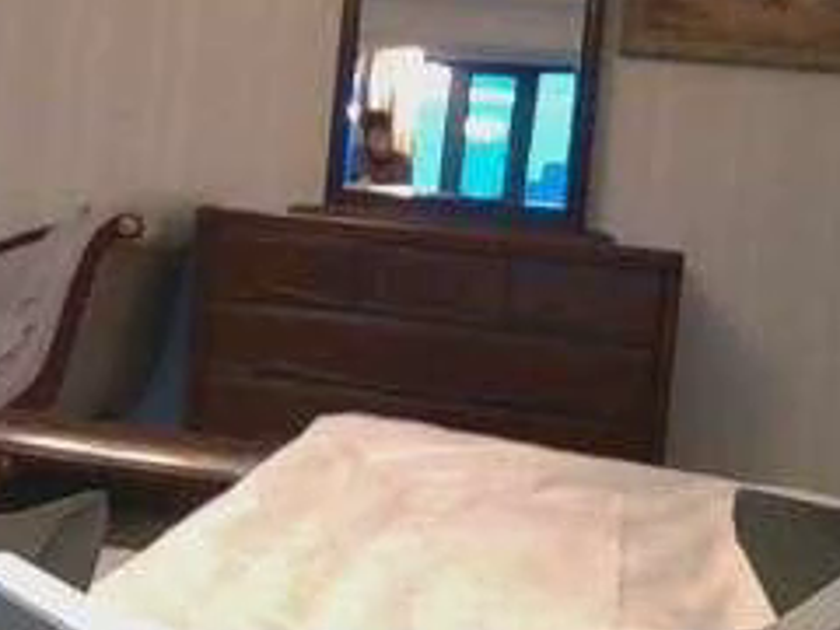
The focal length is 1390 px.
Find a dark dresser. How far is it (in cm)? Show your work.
Location: (509, 334)
Edges: (194, 321), (669, 348)
Size in pixels = sqrt((669 - 194)^2 + (348 - 321)^2) = 476 px
Actual size: about 110.8 cm
Depth = focal length * actual size / size in pixels = 1390 * 110.8 / 476 = 323.6 cm
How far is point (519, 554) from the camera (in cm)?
115.0
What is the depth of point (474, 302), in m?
3.195
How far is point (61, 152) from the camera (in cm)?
387.2
